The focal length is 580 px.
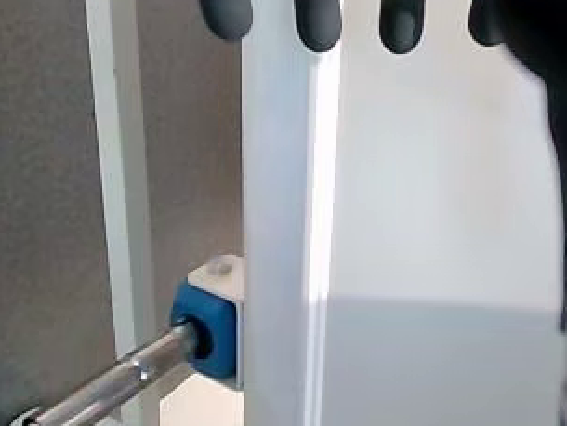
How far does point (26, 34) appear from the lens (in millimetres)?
720

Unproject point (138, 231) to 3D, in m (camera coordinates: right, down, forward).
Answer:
(-0.153, 0.021, 0.663)

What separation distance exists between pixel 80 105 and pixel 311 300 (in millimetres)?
632

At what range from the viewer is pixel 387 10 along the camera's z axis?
0.17m

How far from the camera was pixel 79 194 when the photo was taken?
2.662 feet

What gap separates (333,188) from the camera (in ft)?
0.72

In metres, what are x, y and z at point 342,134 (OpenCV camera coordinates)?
(0.022, -0.029, 0.214)

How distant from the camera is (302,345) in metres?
0.25

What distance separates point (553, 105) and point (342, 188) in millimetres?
159

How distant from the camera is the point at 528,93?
0.577 ft

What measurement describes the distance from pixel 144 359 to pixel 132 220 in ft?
1.07

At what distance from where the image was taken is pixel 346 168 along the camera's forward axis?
216 millimetres

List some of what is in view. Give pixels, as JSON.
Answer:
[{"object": "blue socket", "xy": [212, 324]}, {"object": "crank shaft", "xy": [118, 389]}]

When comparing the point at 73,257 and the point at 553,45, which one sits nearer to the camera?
the point at 553,45

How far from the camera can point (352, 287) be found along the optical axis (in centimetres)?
22.7

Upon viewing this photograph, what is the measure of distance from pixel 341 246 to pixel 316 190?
0.02m
